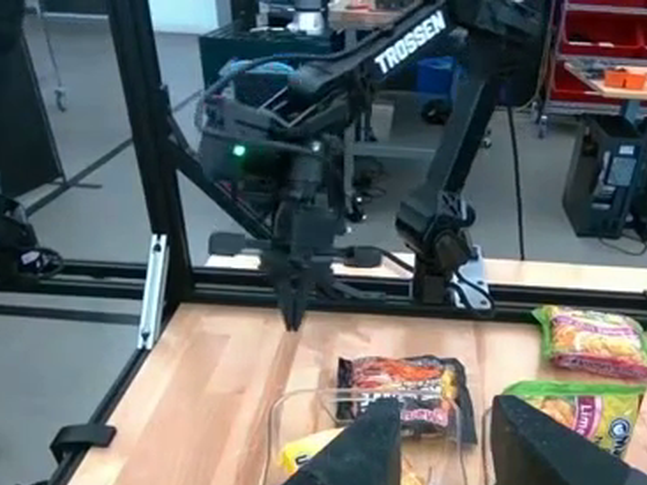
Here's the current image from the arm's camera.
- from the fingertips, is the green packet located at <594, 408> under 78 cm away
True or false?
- true
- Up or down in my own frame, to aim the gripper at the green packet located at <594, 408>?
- down
